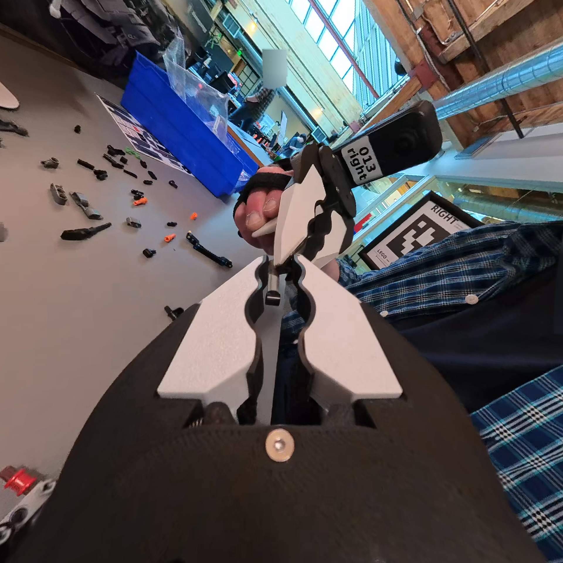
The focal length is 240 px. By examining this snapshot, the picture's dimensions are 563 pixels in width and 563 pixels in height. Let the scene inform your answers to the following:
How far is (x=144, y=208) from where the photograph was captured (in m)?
0.327

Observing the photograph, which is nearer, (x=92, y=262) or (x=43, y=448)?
(x=43, y=448)

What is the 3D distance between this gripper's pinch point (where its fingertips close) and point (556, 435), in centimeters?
21.7

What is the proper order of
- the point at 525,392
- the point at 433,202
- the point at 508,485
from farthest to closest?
the point at 433,202 → the point at 525,392 → the point at 508,485

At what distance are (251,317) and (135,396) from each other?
1.83 inches

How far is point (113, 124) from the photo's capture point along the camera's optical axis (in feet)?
1.362

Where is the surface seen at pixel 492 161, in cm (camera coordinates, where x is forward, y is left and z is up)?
(291.3, -260.2, 147.7)

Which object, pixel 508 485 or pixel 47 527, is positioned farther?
pixel 508 485

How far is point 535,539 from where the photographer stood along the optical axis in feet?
0.444

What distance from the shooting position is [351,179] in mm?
246

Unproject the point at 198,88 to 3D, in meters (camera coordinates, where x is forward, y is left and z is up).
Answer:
(0.451, 0.159, 0.367)

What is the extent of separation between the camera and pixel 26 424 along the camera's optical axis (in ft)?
0.411

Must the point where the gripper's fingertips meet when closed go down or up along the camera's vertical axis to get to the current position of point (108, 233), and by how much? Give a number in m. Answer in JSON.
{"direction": "up", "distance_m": 0.036}

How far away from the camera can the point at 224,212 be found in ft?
1.780

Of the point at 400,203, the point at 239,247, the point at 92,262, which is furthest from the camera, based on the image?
the point at 400,203

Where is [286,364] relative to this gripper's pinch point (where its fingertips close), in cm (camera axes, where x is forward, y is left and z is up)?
(17.6, -0.7, -13.0)

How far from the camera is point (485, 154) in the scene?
3.135 metres

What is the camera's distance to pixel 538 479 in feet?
0.488

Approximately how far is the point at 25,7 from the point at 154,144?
228mm

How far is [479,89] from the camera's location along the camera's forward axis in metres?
2.295

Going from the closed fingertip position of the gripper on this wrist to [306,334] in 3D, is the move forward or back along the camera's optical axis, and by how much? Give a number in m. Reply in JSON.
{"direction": "back", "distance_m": 0.072}

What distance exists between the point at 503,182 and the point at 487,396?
135.82 inches

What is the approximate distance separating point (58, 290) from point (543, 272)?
47.5 centimetres

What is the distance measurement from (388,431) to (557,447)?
7.76 inches

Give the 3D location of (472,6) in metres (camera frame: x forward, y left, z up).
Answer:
(2.678, -2.163, 3.114)

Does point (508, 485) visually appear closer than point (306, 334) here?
No

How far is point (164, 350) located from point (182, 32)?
81.5cm
